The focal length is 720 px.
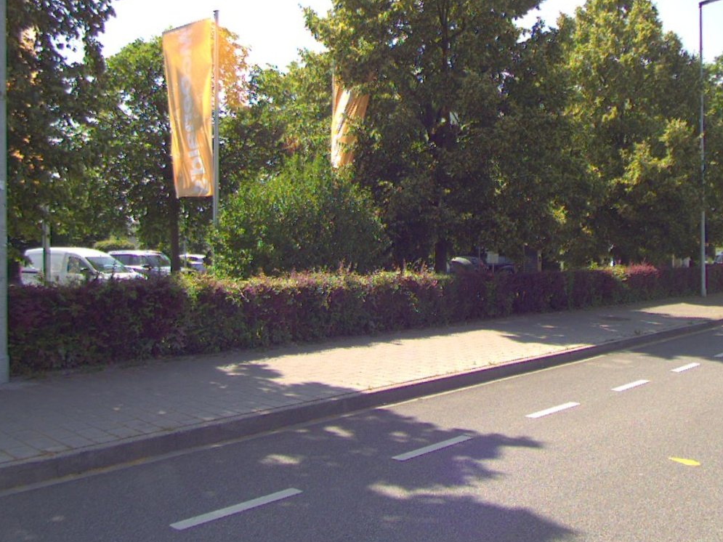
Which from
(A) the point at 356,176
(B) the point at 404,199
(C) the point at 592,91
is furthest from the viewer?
(C) the point at 592,91

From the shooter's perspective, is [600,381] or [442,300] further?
[442,300]

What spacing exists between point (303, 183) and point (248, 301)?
426cm

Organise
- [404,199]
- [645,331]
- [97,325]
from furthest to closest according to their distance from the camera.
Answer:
[404,199], [645,331], [97,325]

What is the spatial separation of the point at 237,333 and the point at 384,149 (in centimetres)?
726

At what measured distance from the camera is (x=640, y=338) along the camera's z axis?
43.4 feet

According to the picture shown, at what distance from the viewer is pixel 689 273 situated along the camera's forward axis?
25627mm

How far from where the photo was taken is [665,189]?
2370 centimetres

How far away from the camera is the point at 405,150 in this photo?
687 inches

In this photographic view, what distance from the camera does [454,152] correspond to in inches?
608

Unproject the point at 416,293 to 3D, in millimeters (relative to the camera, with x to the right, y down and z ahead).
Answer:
(1016, 406, 13179)

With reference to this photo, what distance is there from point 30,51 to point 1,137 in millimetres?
1740

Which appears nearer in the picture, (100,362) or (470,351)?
(100,362)

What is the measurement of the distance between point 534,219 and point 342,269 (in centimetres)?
890

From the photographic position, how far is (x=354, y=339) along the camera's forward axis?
10995 mm

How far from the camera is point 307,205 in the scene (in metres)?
13.6

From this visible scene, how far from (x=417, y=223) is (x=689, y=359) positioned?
6722mm

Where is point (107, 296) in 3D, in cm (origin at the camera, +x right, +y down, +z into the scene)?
(-305, 30, 857)

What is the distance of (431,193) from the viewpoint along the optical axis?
16.0 metres

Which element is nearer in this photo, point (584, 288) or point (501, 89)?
point (501, 89)

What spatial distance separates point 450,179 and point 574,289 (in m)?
4.65

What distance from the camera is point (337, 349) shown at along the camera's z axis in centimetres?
997

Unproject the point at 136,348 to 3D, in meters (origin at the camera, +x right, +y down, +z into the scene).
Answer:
(-2.84, 0.93, 9.00)
